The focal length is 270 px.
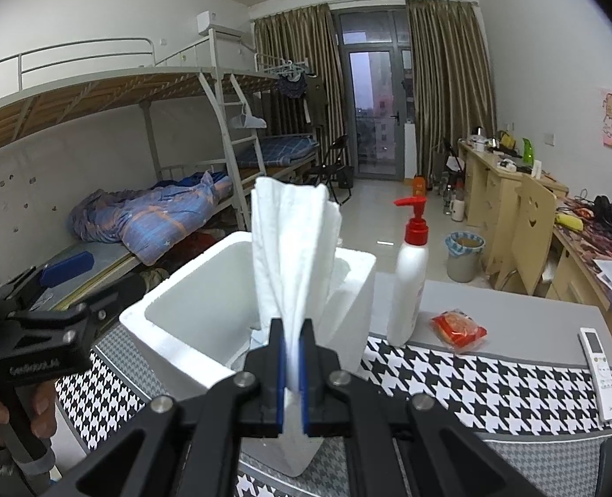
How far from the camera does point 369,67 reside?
2.975 metres

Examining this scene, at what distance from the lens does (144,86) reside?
4.583ft

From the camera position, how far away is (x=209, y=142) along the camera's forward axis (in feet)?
9.308

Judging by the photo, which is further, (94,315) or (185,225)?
(185,225)

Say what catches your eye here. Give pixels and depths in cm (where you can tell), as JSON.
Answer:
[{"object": "red snack packet", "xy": [459, 331], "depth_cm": 30.6}, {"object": "folded white paper towel", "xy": [292, 261], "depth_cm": 12.1}, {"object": "white remote", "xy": [599, 373]}]

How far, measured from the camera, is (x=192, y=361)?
0.474 feet

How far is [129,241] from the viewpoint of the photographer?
121.4 cm

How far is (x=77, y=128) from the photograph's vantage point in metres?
1.388

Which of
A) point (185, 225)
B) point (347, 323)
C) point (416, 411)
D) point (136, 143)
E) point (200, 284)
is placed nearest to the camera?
point (416, 411)

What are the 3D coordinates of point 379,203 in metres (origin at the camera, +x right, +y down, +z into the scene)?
(0.802, -0.498, 2.853)

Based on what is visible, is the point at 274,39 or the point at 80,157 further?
the point at 274,39

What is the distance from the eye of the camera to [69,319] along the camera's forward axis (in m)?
0.089

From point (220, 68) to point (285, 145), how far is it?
1.679 m

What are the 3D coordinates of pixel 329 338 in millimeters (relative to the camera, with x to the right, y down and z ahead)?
(15, 55, 159)

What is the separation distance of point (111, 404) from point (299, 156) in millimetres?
3160

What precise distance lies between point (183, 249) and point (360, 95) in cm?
302.3

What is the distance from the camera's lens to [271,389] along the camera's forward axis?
2.92 inches

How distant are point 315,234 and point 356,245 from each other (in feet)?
6.491
